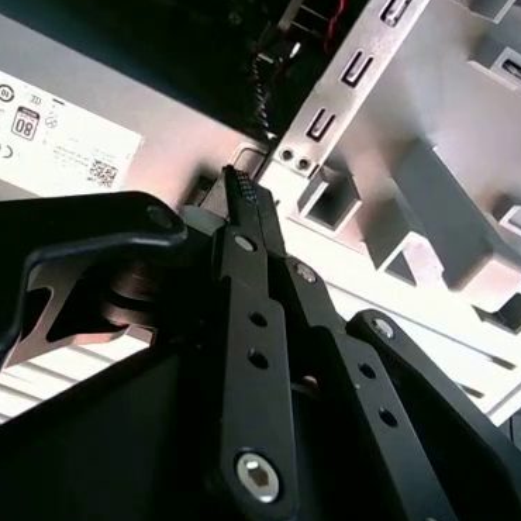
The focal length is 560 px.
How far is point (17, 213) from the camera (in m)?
0.099
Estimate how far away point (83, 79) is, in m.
0.202
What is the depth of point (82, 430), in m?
0.070
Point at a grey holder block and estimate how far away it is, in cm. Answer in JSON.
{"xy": [486, 271], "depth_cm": 25.2}
